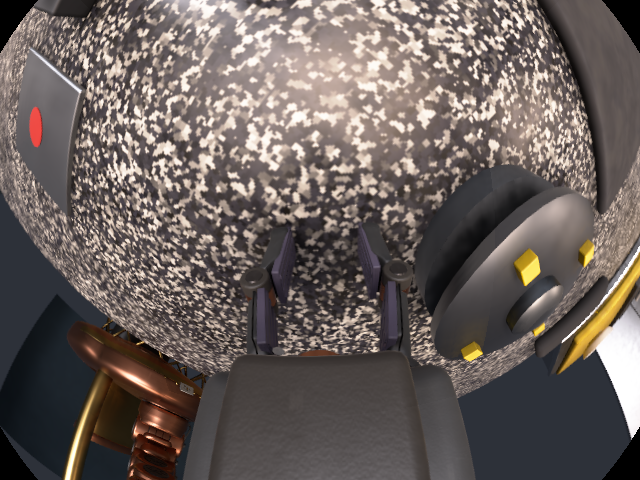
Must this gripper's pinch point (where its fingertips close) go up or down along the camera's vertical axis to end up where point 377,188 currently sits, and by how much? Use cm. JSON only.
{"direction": "up", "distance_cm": 3.8}

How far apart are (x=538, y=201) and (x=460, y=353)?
11.7 cm

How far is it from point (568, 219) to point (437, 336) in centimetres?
10.5

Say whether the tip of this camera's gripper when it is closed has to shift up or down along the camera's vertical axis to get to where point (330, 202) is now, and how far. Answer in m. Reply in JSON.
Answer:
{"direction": "up", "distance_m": 0.030}

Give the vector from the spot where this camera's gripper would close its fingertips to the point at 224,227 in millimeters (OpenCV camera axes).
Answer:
(-69, -16, 7)

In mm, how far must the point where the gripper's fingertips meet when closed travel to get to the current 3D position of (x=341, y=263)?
27

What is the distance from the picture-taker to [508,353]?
29.7 centimetres

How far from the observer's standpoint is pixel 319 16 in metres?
0.073

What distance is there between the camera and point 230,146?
0.372 ft

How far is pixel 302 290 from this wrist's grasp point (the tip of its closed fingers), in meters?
0.054

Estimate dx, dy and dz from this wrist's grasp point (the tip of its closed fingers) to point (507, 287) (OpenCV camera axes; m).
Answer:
(0.097, 0.018, -0.048)

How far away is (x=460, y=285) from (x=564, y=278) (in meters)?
0.108

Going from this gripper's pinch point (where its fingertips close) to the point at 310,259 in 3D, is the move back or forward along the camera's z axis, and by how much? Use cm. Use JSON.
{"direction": "forward", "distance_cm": 2.1}

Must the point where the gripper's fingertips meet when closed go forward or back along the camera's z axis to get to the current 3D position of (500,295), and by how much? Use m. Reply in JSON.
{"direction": "back", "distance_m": 0.044}

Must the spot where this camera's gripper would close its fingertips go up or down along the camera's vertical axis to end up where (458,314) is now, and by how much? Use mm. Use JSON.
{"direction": "down", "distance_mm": 33}

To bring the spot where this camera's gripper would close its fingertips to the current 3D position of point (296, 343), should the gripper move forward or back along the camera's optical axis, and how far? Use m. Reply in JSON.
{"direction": "forward", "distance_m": 0.086}

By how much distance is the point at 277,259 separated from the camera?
114 mm

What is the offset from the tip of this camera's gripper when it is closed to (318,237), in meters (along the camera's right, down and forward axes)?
(-0.005, -0.009, 0.011)

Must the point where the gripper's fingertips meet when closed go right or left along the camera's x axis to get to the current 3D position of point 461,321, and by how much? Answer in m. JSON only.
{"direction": "right", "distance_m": 0.076}

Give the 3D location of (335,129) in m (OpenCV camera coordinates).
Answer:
(0.008, -0.059, 0.109)
